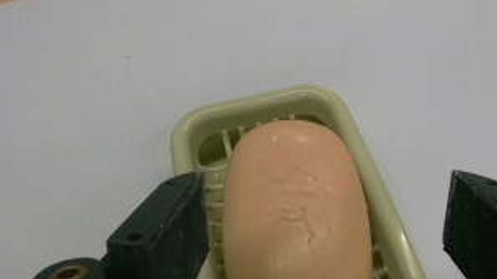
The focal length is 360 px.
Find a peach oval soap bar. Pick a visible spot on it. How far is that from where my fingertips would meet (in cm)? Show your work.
Where the fingertips would meet: at (318, 198), depth: about 11.4 cm
Peach oval soap bar: at (297, 219), depth: about 13.3 cm
Forward = object depth - fingertip depth = 13.3 - 11.4 = 1.9 cm
Right of the fingertips: about -0.6 cm
Down from the fingertips: about 0.9 cm
Total distance = sqrt(forward^2 + right^2 + down^2) = sqrt(1.9^2 + (-0.6)^2 + 0.9^2) = 2.2 cm
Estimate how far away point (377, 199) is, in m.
0.152
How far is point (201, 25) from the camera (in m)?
0.248
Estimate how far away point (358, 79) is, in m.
0.225
